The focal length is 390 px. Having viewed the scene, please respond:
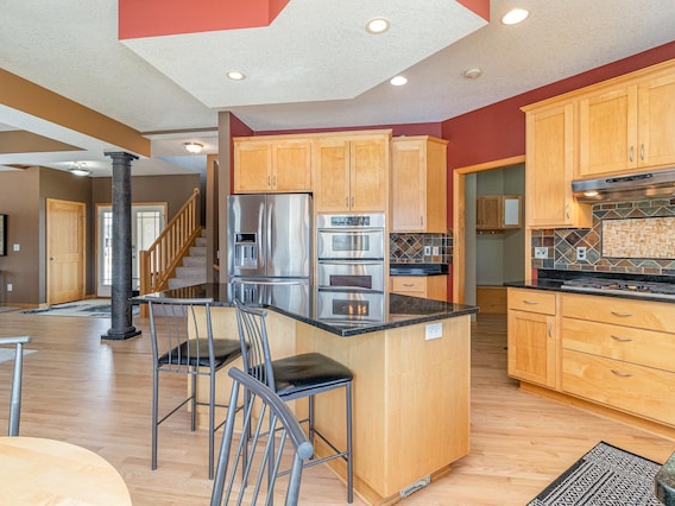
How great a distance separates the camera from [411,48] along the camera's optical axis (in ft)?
7.61

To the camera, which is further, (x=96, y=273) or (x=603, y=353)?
(x=96, y=273)

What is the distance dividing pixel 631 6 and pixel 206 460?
12.2 ft

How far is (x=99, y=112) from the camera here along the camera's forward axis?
4265 mm

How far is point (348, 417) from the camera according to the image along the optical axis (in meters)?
1.79

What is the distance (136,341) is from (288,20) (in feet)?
14.4

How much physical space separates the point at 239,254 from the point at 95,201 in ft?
20.6

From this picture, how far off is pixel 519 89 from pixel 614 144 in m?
1.27

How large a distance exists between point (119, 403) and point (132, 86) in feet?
8.99

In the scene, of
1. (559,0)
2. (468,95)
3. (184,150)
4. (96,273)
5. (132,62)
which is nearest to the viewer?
(559,0)

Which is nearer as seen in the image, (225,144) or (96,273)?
(225,144)

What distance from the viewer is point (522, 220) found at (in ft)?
21.8

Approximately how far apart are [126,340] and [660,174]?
18.3 feet

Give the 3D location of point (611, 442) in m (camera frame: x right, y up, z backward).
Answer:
(1.66, -1.15, -2.45)

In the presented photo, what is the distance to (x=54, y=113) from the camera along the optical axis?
12.1 feet

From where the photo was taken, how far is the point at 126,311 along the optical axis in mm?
5047

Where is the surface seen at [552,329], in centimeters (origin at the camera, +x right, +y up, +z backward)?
(160, -57, -300)

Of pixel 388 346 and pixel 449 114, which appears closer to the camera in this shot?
pixel 388 346

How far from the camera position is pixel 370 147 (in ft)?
14.2

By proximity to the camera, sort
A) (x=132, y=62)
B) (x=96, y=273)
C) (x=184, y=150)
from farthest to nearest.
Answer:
(x=96, y=273) > (x=184, y=150) > (x=132, y=62)

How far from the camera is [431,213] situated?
15.3ft

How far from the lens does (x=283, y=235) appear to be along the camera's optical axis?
13.9 feet

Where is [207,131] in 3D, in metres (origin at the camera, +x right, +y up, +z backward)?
(-1.65, 1.54, -4.95)
